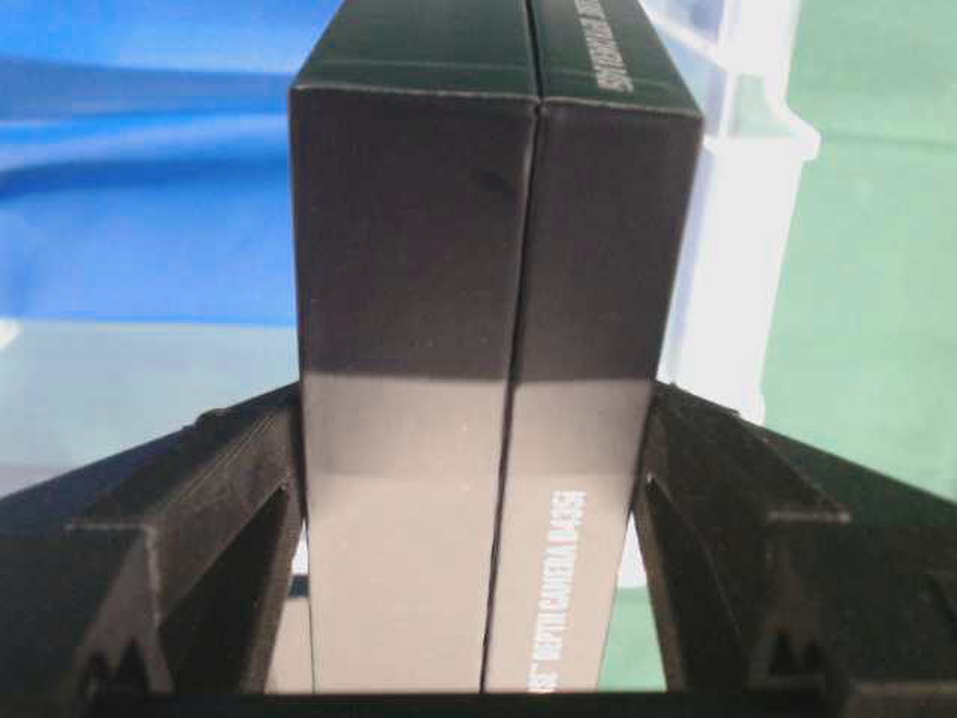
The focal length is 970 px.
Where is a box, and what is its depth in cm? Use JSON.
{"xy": [413, 100], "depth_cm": 10.6}
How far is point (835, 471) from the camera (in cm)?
10.5
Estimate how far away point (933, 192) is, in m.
0.406
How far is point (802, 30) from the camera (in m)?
0.379
